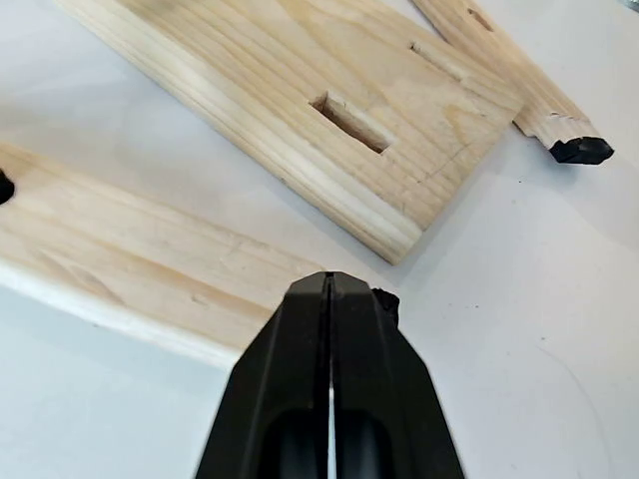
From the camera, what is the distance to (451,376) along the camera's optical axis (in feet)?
0.37

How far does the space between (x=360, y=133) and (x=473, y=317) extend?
95 mm

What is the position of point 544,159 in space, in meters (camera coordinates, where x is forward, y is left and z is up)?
(0.190, -0.137, 0.064)

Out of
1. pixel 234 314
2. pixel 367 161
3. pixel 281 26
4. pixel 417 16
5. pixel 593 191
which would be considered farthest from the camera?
pixel 417 16

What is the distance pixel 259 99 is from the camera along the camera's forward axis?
126 millimetres

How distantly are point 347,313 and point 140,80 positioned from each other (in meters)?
0.16

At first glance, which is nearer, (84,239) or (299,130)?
(84,239)

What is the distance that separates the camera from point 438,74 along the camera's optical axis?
161 millimetres

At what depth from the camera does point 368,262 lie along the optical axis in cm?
12.8

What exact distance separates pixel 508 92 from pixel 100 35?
218 mm

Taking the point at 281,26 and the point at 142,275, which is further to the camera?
the point at 281,26

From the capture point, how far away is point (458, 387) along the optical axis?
0.11m

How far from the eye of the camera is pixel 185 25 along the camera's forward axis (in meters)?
0.14

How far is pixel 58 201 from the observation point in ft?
0.33

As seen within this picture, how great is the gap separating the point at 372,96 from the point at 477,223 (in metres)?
0.08

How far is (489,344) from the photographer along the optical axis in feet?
0.40

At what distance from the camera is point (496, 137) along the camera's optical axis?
0.489ft

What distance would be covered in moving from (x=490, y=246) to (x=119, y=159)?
171mm

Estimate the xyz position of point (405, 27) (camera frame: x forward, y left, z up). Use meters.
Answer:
(0.175, -0.046, 0.136)

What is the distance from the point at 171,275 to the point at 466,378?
111mm

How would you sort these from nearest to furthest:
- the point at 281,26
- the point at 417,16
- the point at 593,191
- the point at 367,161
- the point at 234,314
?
the point at 234,314, the point at 367,161, the point at 281,26, the point at 593,191, the point at 417,16

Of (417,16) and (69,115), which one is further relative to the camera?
(417,16)

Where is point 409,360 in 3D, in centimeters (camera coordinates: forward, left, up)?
(6.2, -1.7, -2.0)
